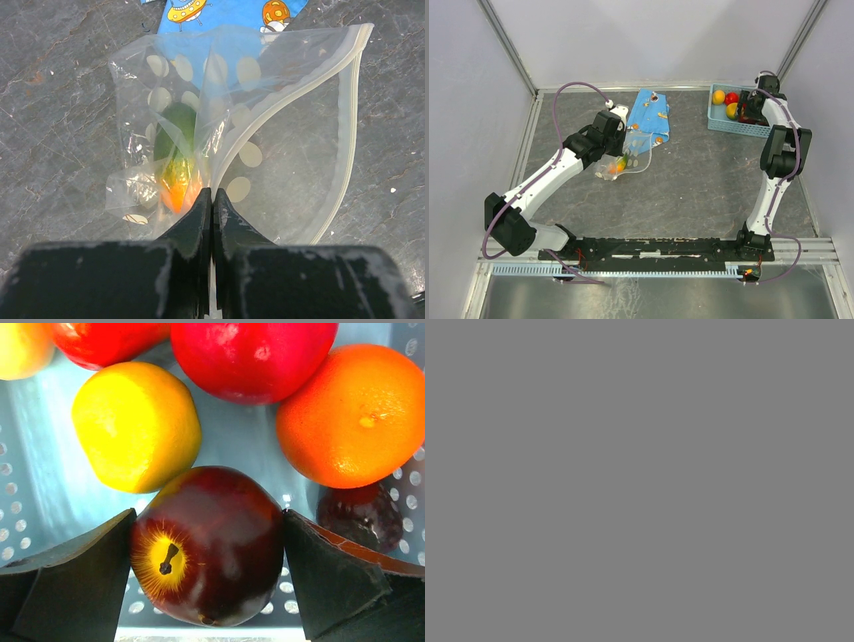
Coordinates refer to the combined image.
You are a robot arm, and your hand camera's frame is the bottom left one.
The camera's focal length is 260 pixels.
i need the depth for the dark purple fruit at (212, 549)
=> about 0.101 m
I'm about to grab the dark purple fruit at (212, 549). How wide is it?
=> about 0.070 m
